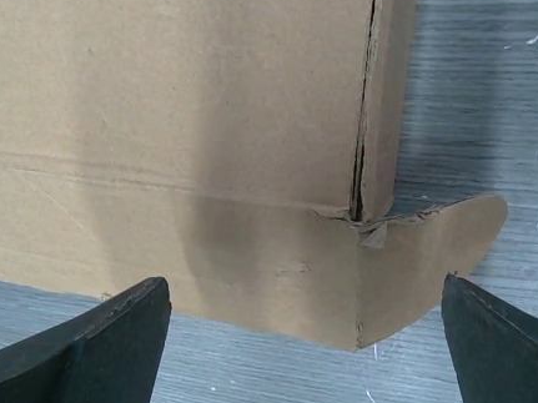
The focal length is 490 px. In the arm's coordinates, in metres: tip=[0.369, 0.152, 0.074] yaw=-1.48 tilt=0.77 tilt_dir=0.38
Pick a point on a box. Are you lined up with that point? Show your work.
Box: pixel (166, 99)
Spot straight below the gripper: (304, 281)
Error right in the image ≈ -0.041 m
Error up in the image ≈ 0.056 m
Image right, in the arm's axes = (cos(yaw), sin(yaw)) = (cos(-1.48), sin(-1.48)) = (0.091, -0.996)
Image up, in the arm's axes = (-sin(yaw), cos(yaw)) = (0.996, 0.091)
Move = error right · image right + error up · image up = -0.041 · (0.091, -0.996) + 0.056 · (0.996, 0.091) = (0.052, 0.046) m
Target = tip + move = (0.369, 0.152) + (0.052, 0.046) = (0.421, 0.198) m
Length of the move = √(0.052² + 0.046²) = 0.069 m
Lined up (within 0.02 m)? 0.069 ≥ 0.02, so no
